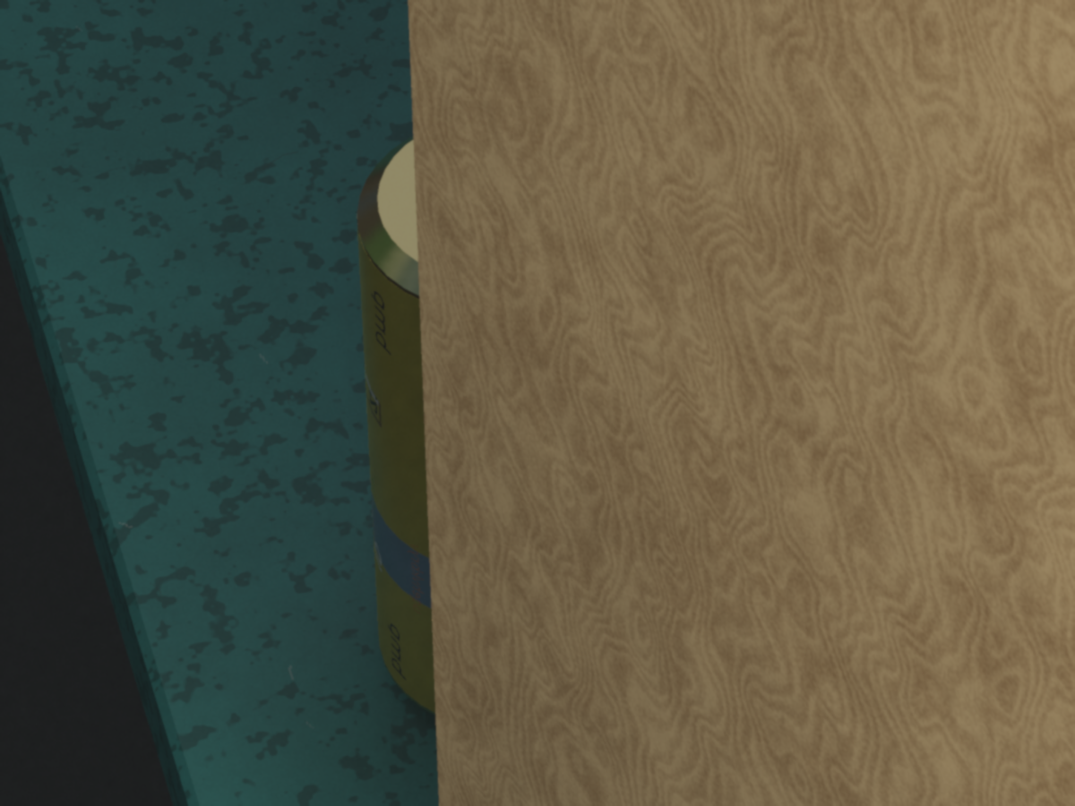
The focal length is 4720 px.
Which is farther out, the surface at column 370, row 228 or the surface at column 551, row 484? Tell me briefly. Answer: I think the surface at column 370, row 228.
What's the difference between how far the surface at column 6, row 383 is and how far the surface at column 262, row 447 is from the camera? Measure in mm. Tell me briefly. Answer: The surface at column 6, row 383 is 1053 mm farther back.
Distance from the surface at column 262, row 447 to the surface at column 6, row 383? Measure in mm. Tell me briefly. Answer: 1068 mm or so.
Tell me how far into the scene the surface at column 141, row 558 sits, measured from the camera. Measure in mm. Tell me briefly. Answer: It's 1017 mm away.
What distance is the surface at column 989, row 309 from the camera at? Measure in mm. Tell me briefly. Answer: Estimated at 531 mm.
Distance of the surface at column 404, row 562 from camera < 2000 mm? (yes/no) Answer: yes
